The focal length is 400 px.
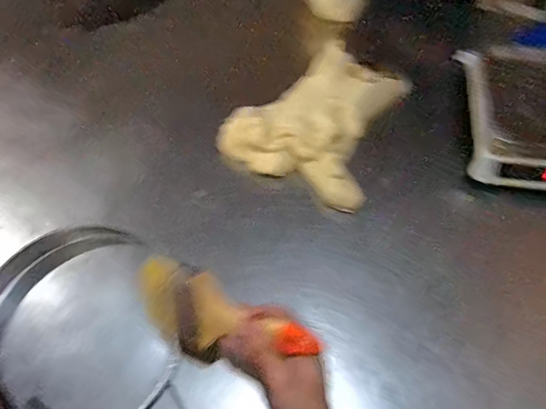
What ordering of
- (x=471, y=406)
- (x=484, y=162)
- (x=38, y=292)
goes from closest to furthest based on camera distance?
(x=471, y=406), (x=38, y=292), (x=484, y=162)

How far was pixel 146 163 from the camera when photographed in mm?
784

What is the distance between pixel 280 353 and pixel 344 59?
22.57 inches

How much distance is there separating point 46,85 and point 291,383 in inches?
27.25

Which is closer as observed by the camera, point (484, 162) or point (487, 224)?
point (487, 224)

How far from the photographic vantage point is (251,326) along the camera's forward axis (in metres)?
0.419

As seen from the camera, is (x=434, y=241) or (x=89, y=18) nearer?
(x=434, y=241)

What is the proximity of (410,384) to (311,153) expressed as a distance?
0.400 meters

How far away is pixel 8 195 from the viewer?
0.722 m

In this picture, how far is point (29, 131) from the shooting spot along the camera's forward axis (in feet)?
2.449

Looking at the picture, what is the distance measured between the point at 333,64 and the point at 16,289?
0.675 metres

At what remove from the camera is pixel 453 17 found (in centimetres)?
82.1

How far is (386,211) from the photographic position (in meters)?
0.703

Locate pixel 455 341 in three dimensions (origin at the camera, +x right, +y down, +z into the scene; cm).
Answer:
(25.6, 19.2, 57.2)

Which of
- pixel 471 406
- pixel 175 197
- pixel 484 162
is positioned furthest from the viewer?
pixel 175 197

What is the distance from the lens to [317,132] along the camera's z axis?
72.0 centimetres

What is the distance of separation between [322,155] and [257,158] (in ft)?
0.396

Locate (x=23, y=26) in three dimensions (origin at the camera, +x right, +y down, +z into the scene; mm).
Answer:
(-431, -306, 672)

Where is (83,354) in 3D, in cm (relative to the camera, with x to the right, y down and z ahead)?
(-28.2, 22.3, 58.3)

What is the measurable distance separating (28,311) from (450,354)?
63.0 cm

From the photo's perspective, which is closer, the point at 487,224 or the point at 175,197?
the point at 487,224

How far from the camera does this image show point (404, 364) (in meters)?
0.607

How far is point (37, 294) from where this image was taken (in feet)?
2.026
